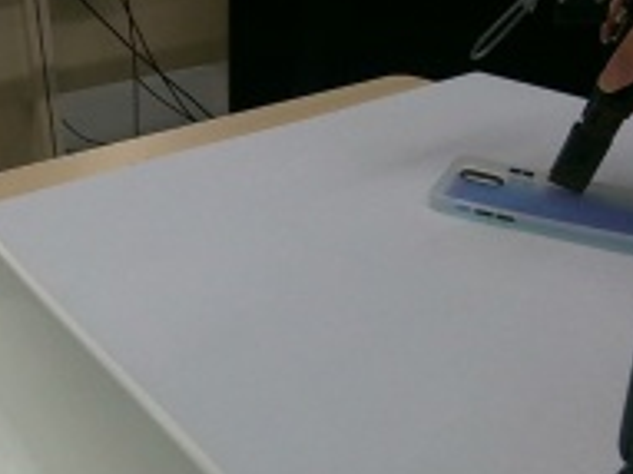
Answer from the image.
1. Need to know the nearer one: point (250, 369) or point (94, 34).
point (250, 369)
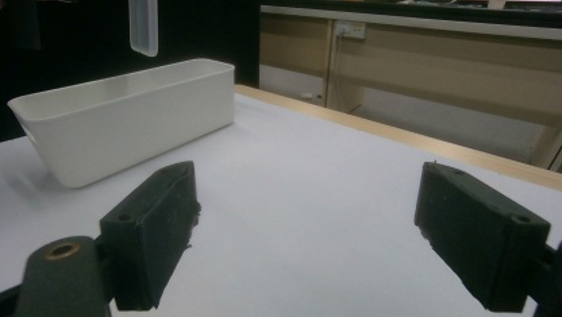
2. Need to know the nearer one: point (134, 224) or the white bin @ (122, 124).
point (134, 224)
